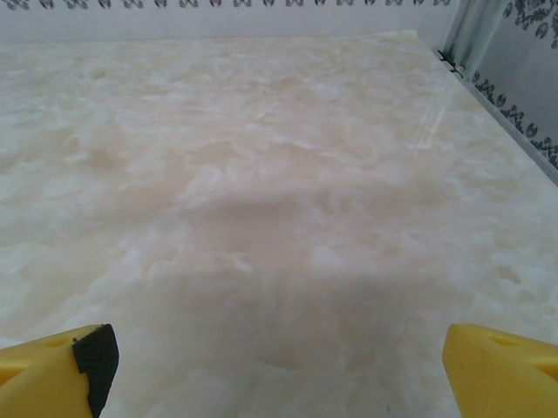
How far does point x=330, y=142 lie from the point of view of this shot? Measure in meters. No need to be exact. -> 0.28 m
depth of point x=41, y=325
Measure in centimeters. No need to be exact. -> 17 cm
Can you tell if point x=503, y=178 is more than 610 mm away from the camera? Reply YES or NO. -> NO
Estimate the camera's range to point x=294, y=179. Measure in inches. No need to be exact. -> 10 in
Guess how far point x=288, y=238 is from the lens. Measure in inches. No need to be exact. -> 8 in
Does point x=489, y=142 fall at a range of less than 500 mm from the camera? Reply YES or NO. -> YES
